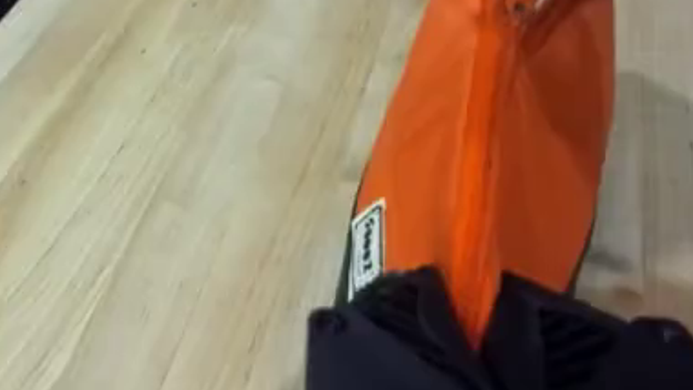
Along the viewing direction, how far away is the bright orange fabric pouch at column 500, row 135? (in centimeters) 18.2
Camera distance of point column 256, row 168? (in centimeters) 34.2
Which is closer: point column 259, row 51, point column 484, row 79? point column 484, row 79
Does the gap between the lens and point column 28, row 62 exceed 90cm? no
